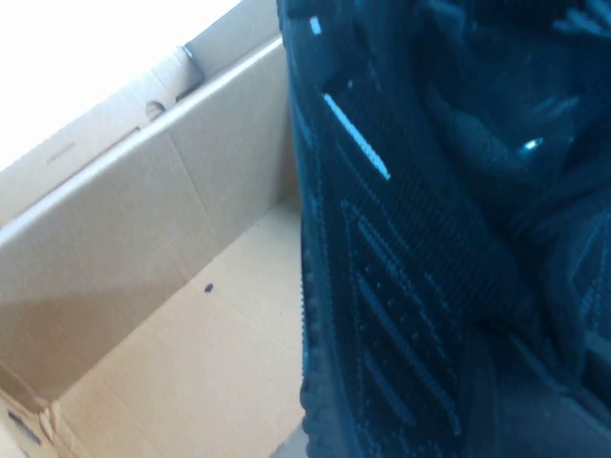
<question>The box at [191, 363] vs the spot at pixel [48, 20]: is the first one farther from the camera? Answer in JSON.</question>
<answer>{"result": false}</answer>
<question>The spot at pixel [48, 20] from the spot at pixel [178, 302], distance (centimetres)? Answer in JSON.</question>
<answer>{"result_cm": 27.5}</answer>
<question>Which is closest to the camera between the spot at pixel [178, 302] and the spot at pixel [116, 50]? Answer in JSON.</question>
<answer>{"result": "spot at pixel [178, 302]"}</answer>
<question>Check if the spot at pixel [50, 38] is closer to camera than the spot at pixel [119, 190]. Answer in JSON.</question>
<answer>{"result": false}</answer>
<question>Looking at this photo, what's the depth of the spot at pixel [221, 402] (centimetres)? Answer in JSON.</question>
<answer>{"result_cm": 36.4}</answer>
